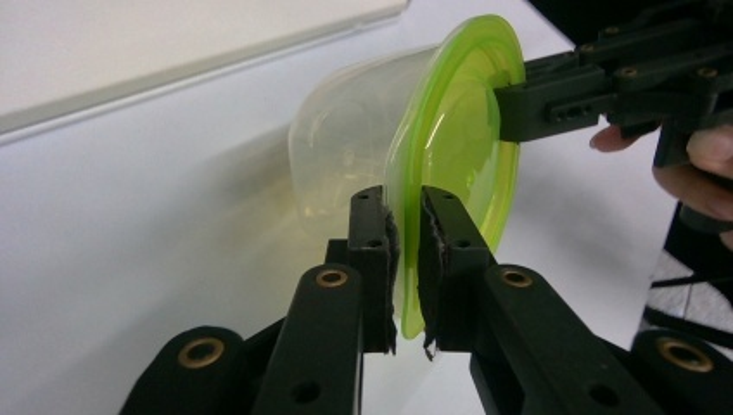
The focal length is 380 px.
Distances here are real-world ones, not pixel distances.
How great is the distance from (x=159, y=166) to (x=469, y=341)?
14.8 cm

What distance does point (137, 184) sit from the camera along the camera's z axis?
0.515 ft

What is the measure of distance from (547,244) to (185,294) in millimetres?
208

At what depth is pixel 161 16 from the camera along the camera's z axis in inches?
7.31

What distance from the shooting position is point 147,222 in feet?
0.497

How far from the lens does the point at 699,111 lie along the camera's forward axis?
0.129 m

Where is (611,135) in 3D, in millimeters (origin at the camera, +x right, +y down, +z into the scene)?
(122, -36, 186)

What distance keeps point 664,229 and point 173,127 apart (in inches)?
14.23

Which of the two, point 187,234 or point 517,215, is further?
point 517,215

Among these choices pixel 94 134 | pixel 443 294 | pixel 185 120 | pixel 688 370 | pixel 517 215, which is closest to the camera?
pixel 688 370

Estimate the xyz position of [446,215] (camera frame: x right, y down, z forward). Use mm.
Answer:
(19, 2, 92)

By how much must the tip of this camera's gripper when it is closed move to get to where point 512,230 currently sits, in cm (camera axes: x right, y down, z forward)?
(8.1, 0.7, 11.9)

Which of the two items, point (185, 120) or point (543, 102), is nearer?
point (543, 102)

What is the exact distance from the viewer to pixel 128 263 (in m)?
0.142

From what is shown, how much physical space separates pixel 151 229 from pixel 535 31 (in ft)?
1.310

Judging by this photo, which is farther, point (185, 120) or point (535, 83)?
point (185, 120)

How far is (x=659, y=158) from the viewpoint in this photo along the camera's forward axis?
16.6 centimetres

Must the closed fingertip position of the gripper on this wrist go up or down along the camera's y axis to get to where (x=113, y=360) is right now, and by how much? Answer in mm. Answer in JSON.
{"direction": "down", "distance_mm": 44}

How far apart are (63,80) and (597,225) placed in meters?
0.319

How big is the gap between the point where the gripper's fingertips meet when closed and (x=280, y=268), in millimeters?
72

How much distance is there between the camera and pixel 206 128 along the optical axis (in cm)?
18.2

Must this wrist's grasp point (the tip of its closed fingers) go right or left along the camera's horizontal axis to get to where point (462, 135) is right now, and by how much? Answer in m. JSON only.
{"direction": "right", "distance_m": 0.028}

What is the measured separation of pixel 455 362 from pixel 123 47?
0.210 meters

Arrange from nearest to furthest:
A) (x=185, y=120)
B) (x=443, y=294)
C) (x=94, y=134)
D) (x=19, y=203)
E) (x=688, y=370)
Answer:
(x=688, y=370) < (x=443, y=294) < (x=19, y=203) < (x=94, y=134) < (x=185, y=120)

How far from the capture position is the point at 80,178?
149 millimetres

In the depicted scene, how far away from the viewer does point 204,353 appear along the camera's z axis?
58mm

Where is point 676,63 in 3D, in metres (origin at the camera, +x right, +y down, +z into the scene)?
(0.109, -0.051, 0.131)
